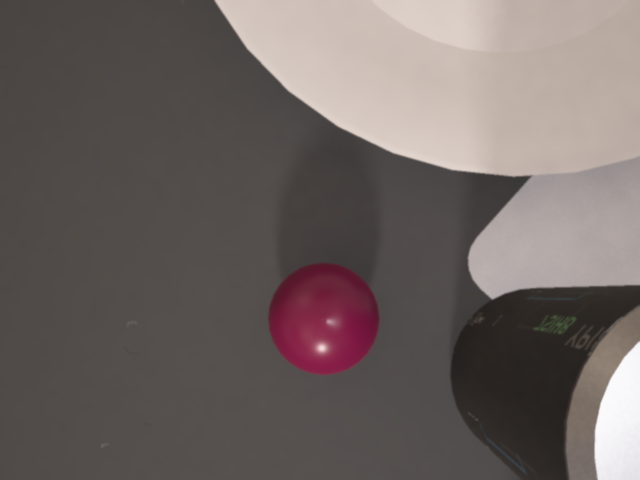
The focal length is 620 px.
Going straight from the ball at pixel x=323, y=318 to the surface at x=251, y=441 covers 6.9 cm.
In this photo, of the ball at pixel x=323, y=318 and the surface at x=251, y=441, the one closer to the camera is the ball at pixel x=323, y=318.
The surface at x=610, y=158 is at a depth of 22.5 cm.
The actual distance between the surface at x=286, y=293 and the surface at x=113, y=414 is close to 8.9 cm.
